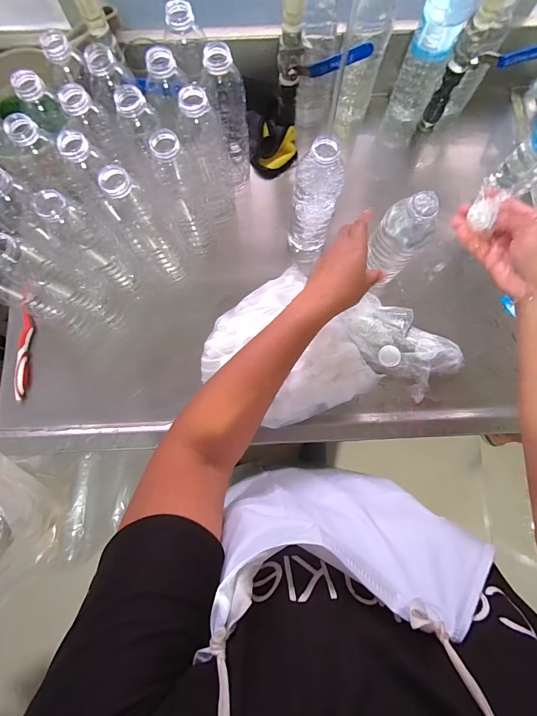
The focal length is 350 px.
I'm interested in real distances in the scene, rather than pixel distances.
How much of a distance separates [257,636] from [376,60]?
0.716 meters

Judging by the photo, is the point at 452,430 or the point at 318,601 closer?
the point at 318,601

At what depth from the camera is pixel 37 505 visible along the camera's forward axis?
52.9cm

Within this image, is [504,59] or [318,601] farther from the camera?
[504,59]

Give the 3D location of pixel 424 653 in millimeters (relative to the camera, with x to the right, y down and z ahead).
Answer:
(84, 160, 189)

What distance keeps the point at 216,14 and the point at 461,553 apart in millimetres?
828

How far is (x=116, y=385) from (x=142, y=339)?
8.4 centimetres

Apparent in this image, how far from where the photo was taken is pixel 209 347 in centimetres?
45.6

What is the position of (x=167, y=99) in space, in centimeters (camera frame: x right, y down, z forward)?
(-12.4, -31.7, 42.9)

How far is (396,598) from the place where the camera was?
8.20 inches

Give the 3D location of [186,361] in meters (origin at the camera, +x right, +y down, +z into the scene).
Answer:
(-0.136, 0.005, 0.577)

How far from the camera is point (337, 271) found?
38.5 centimetres

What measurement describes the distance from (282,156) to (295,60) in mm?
132

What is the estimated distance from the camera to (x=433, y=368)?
1.717 ft

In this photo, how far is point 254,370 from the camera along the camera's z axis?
0.346 meters

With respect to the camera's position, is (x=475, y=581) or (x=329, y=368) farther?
(x=329, y=368)

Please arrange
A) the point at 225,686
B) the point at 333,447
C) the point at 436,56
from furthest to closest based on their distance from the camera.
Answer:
the point at 333,447, the point at 436,56, the point at 225,686

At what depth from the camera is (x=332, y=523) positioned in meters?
0.289

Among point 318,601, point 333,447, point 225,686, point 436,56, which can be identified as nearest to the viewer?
point 225,686

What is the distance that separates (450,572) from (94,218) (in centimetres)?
58.2

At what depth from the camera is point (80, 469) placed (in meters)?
0.631

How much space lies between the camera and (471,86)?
1.873ft

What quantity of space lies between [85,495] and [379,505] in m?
0.556
